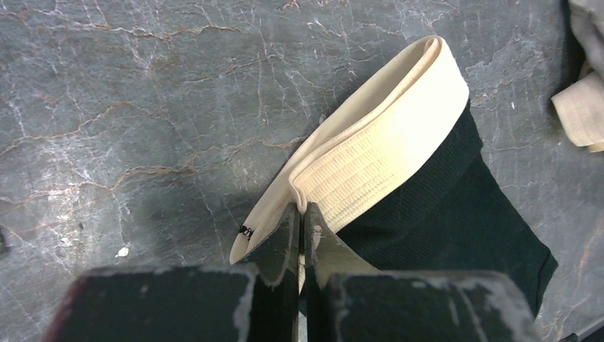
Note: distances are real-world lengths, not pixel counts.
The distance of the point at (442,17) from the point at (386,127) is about 0.10 metres.
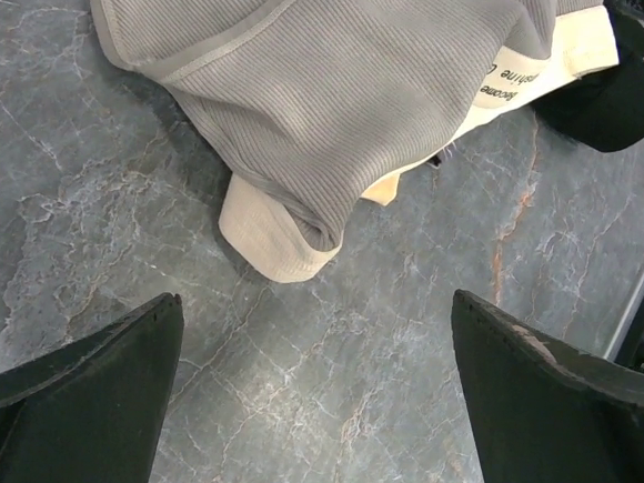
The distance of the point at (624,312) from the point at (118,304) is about 0.34 metres.
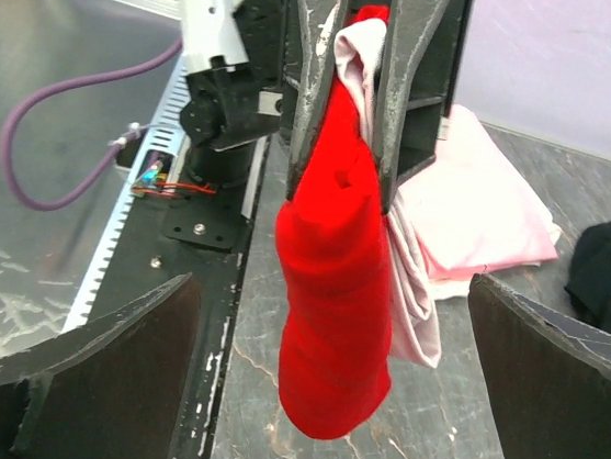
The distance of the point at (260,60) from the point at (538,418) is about 0.29 metres.
